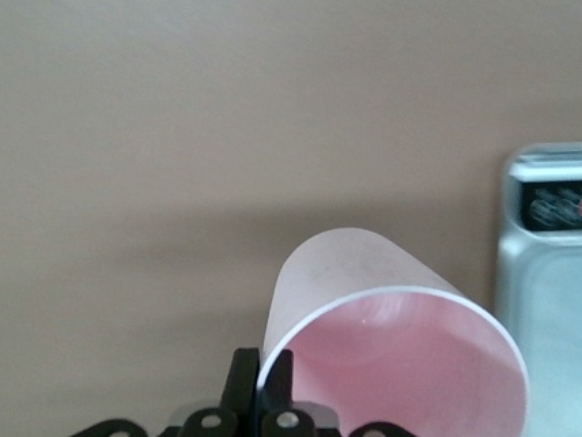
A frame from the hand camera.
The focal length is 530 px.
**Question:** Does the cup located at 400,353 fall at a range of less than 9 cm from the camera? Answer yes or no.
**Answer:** no

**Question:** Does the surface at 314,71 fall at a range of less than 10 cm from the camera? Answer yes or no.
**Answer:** no

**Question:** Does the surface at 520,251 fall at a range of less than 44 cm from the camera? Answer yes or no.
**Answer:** yes

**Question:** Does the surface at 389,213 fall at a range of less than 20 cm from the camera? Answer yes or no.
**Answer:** no

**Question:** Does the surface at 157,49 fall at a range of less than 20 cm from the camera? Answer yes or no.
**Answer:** no

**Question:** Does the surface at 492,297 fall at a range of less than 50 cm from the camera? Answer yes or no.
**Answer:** yes

